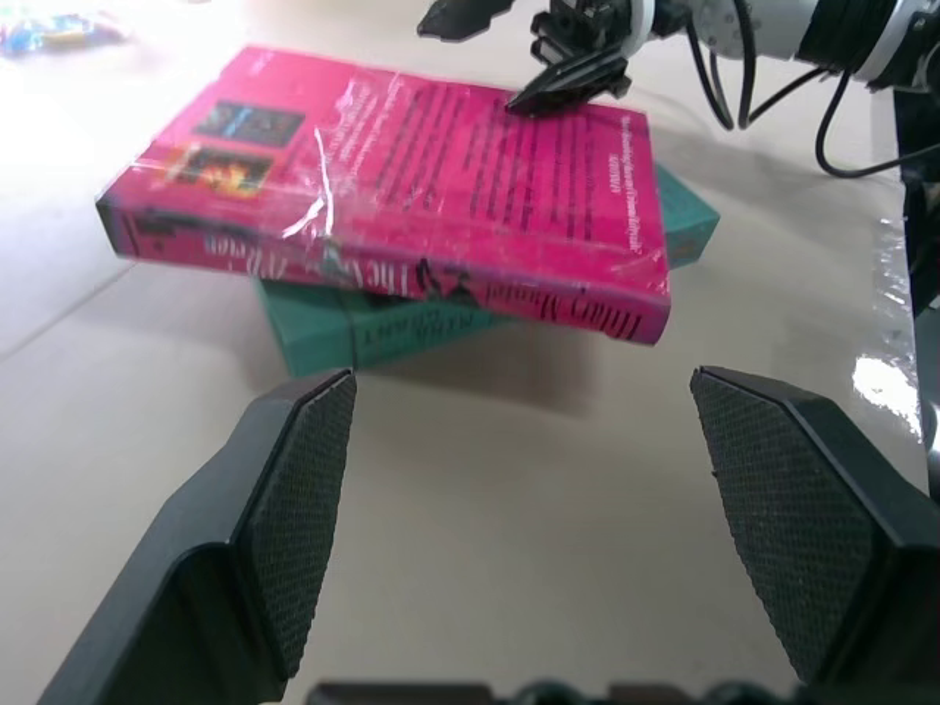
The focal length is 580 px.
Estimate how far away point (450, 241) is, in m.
0.228
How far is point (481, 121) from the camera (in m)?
0.293
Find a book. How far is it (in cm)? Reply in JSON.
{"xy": [312, 169], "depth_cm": 24.9}
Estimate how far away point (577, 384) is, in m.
0.269
